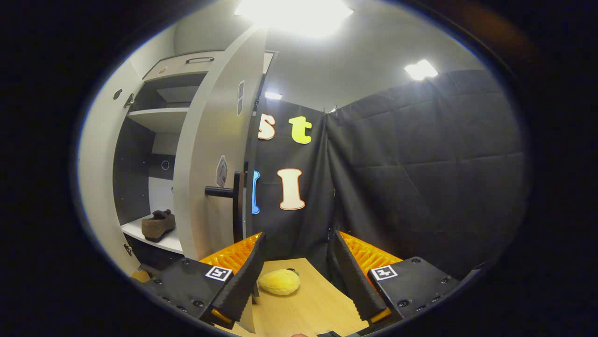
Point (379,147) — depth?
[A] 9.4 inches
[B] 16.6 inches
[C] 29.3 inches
C
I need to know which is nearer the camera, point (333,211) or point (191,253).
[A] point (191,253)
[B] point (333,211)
A
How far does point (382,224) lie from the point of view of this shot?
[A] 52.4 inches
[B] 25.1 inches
B
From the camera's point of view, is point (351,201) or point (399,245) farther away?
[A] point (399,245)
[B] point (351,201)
B
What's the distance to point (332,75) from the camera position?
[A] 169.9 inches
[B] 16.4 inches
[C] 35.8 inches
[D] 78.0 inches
C
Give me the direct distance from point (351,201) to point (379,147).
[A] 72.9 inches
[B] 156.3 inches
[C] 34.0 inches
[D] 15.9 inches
D
